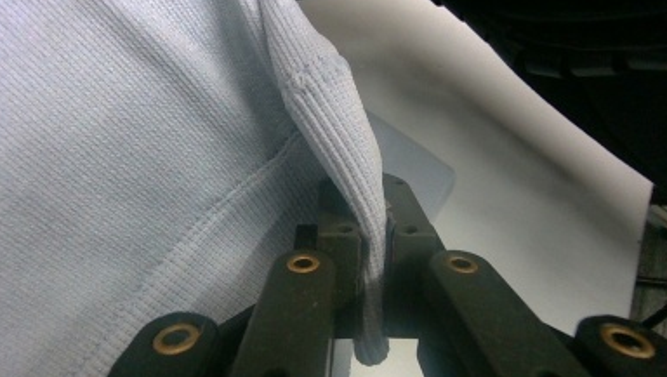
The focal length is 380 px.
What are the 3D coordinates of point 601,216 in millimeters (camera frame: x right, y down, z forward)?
(143, 15, 202)

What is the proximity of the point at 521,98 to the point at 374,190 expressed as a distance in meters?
0.175

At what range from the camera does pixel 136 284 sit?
0.106 metres

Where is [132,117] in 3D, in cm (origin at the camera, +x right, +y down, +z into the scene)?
(-6.1, -2.2, 11.3)

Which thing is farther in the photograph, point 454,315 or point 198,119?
point 198,119

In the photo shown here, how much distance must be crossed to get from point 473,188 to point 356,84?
0.079 metres

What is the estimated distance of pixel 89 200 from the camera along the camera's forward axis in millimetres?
106

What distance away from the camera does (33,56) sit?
0.354 ft

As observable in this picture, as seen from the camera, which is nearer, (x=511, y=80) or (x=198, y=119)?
(x=198, y=119)

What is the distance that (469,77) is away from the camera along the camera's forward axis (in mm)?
221

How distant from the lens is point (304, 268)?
0.076m

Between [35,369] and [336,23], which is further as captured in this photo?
[336,23]

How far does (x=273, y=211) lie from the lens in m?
0.128

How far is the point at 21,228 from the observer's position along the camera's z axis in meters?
0.100

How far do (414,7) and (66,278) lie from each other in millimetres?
227

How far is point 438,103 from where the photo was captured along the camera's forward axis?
0.206 m

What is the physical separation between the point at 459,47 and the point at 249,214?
17.5 cm

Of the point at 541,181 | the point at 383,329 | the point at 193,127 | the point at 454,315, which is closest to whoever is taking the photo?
the point at 454,315

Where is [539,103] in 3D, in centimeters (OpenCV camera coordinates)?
(12.3, -5.1, 22.7)

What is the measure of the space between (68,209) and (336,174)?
0.254ft

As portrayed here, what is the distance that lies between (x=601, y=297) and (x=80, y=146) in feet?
0.735

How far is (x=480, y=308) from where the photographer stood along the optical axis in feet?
0.200

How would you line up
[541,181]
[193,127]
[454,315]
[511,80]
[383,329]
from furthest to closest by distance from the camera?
[511,80] → [541,181] → [193,127] → [383,329] → [454,315]
